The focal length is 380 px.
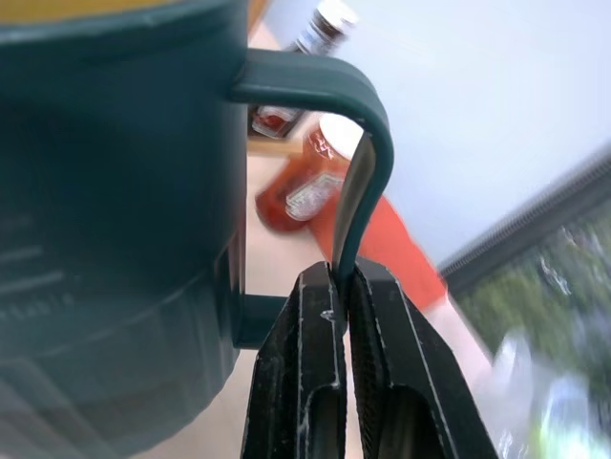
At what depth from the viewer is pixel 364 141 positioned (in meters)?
0.072

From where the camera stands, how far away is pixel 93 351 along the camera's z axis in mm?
78

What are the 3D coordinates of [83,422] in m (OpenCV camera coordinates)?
(-0.054, 0.048, 0.093)

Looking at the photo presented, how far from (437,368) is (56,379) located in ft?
0.244

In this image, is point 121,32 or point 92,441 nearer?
point 121,32

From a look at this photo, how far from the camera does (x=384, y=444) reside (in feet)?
0.210

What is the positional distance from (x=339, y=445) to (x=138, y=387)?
5.7 cm

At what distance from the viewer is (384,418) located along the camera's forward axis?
0.062m

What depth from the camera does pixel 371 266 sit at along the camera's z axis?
3.31 inches

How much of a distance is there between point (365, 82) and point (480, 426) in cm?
5.9

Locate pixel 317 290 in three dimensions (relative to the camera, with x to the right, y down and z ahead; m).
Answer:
(0.003, 0.012, 0.077)

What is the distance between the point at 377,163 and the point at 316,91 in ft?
0.056

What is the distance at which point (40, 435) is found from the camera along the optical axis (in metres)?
0.089

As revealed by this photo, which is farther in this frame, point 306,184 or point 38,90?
point 306,184

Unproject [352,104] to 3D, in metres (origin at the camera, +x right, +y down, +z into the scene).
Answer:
(0.009, -0.021, 0.063)

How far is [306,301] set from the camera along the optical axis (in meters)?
0.074

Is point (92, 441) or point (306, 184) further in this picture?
point (306, 184)

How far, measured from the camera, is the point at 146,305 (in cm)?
7.6

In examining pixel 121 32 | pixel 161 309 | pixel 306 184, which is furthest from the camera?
pixel 306 184

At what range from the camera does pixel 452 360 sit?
2.52 inches

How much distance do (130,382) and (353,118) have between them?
0.262 feet

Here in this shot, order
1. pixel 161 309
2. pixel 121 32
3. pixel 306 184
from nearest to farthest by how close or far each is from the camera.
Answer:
pixel 121 32, pixel 161 309, pixel 306 184
